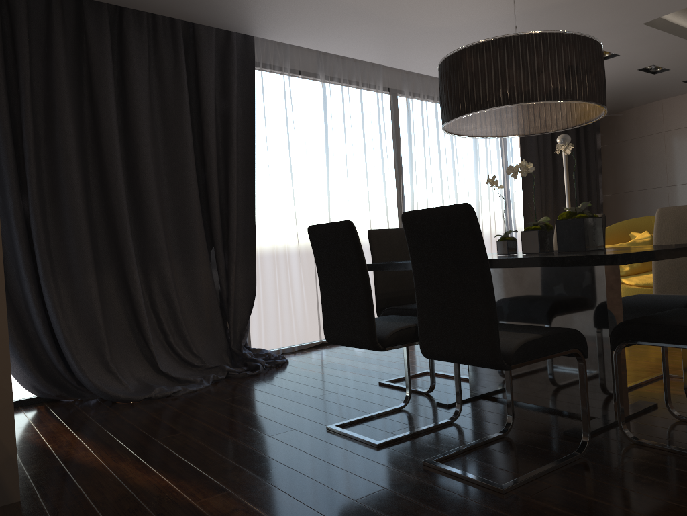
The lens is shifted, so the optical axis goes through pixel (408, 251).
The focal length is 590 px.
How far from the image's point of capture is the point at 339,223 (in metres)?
2.52

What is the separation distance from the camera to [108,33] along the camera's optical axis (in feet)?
12.8

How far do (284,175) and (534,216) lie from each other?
3313mm

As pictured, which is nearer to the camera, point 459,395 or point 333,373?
point 459,395

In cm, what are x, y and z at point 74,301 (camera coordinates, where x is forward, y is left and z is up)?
(366, 207, -30)

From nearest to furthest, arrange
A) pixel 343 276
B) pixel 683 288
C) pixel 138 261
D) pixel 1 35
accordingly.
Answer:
pixel 343 276
pixel 683 288
pixel 1 35
pixel 138 261

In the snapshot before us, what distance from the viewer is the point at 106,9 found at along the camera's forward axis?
390 centimetres

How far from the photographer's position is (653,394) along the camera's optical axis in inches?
119

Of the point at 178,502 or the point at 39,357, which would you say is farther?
the point at 39,357

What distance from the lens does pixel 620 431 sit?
2.36 meters

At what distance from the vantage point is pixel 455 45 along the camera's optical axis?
16.2 feet

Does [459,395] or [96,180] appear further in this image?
[96,180]

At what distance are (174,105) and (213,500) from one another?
121 inches

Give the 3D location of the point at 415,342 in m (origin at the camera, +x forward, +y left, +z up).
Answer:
(2.64, -0.03, -0.40)

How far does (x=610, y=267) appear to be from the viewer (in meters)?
2.60

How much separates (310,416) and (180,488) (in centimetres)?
93

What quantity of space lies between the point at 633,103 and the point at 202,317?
5.97m

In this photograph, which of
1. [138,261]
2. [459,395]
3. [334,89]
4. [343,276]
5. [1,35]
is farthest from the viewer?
[334,89]

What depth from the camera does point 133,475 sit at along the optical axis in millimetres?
2353

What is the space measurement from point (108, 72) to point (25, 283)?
4.74 ft

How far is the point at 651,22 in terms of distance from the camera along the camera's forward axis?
4.84 meters

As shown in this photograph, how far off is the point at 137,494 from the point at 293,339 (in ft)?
9.58

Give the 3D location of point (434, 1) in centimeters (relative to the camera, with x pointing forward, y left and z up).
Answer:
(404, -18, 171)
